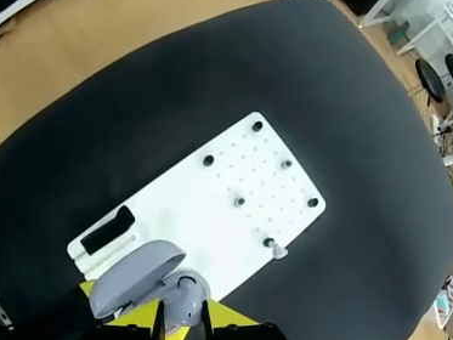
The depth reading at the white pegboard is 30.3 cm.
